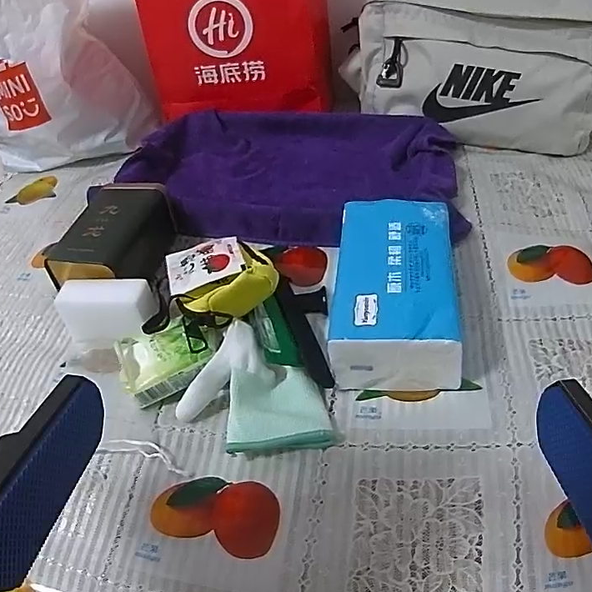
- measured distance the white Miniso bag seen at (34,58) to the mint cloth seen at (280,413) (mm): 517
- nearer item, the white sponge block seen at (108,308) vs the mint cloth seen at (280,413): mint cloth
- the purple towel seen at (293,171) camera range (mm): 590
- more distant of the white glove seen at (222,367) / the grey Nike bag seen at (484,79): grey Nike bag
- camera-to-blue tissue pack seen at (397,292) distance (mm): 345
